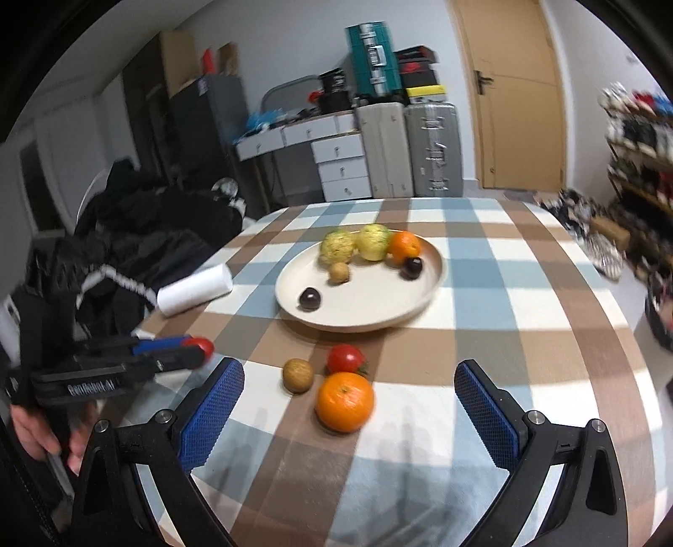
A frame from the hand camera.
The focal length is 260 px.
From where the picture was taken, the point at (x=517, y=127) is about 146 centimeters away.
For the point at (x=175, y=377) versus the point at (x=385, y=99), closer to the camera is the point at (x=175, y=377).
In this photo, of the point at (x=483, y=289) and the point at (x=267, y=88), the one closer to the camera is the point at (x=483, y=289).
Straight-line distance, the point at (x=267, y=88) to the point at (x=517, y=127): 216 centimeters.
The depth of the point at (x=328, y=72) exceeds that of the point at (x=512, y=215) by 85 centimeters.
